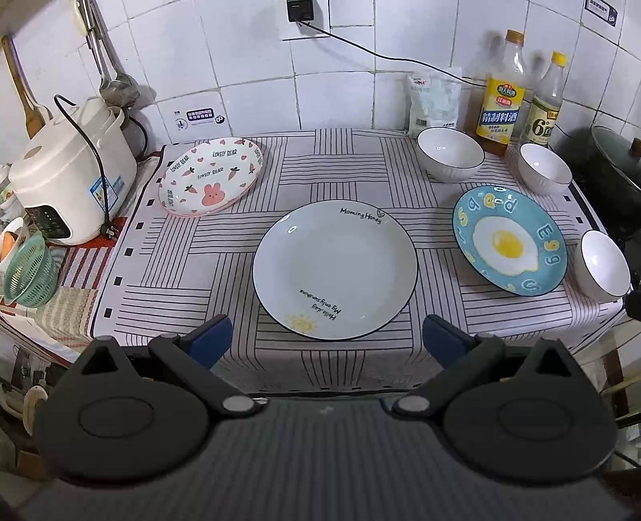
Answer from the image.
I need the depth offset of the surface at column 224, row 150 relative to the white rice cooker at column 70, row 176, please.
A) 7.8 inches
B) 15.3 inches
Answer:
A
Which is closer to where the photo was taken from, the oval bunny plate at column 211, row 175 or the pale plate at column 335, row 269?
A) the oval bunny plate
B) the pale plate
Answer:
B
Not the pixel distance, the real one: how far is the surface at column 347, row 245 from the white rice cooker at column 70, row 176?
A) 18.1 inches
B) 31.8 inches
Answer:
A
